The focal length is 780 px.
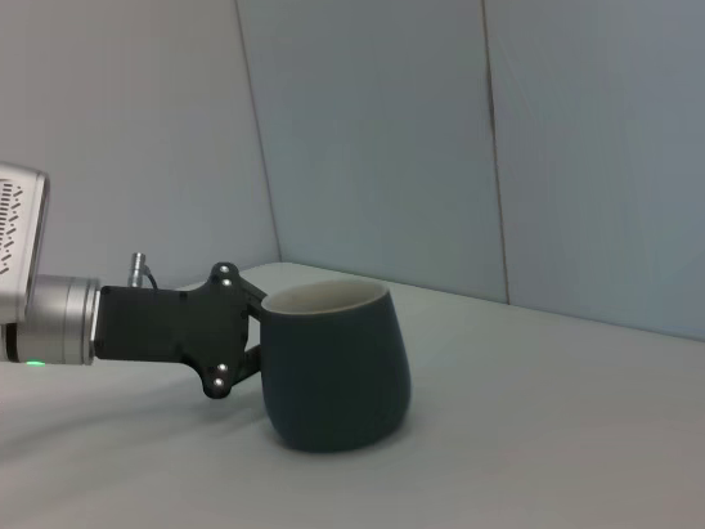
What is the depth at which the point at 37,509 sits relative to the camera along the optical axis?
1.471 feet

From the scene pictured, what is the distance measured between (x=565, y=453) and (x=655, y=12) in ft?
0.98

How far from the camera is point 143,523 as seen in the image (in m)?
0.42

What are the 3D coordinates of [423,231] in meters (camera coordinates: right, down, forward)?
(0.071, -0.033, 0.775)

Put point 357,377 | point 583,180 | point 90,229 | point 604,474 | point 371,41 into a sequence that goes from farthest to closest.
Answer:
point 90,229, point 371,41, point 583,180, point 357,377, point 604,474

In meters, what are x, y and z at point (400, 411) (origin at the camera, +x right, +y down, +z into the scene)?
(0.030, 0.092, 0.488)

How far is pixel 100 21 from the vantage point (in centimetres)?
87.2

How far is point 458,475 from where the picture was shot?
1.402 feet

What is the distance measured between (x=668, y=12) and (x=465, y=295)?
0.32 meters

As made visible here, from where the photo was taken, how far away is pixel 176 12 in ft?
3.02

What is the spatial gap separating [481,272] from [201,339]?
12.56 inches

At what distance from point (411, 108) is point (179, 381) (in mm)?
334

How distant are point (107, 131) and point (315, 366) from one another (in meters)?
0.54

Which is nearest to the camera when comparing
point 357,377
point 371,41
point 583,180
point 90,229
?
point 357,377

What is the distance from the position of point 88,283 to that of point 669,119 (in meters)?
0.40

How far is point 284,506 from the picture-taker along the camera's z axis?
41.7 centimetres

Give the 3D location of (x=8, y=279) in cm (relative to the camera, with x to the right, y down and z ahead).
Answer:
(-19.5, 0.9, 44.3)

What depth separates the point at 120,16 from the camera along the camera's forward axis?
0.88 meters

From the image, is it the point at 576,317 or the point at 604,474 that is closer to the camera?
the point at 604,474

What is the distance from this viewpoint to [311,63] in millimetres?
861

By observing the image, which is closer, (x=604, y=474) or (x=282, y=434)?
(x=604, y=474)

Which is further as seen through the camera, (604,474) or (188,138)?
(188,138)

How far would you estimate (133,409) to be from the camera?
0.58 m
